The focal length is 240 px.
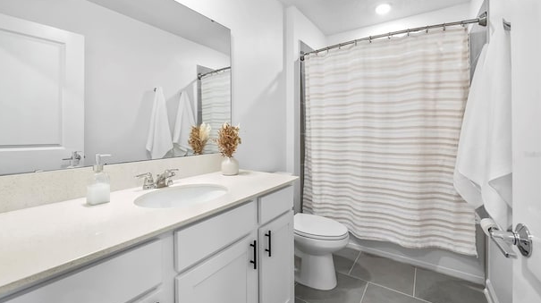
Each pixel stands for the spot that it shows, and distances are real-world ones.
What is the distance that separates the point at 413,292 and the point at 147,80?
223cm

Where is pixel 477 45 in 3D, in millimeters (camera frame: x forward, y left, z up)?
(1750, -1497, 768)

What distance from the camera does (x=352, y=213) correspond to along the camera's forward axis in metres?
2.23

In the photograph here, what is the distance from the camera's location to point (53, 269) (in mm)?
489

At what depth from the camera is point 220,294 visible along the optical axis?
36.8 inches

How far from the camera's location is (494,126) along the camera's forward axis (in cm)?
109

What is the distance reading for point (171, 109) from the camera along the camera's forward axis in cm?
138

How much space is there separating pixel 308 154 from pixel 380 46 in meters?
1.15

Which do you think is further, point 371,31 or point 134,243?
point 371,31

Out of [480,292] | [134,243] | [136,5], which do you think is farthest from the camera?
[480,292]

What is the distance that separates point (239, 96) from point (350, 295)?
166cm

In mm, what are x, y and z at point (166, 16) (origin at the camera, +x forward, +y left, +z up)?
(1349, 588, 764)

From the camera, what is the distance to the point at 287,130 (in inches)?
97.3

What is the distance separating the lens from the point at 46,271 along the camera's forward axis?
48cm

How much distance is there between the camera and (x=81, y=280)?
55cm

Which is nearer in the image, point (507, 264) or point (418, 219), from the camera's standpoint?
point (507, 264)

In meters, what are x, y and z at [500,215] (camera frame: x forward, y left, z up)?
(1.08, -1.03, -0.29)

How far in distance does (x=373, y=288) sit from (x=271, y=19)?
2.41 metres

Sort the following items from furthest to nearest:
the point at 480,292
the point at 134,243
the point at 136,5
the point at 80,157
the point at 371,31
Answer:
the point at 371,31, the point at 480,292, the point at 136,5, the point at 80,157, the point at 134,243

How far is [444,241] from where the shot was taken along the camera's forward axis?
6.15 ft

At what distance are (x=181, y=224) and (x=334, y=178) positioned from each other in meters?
1.77

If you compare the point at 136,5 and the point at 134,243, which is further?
the point at 136,5

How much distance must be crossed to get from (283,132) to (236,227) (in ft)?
5.04
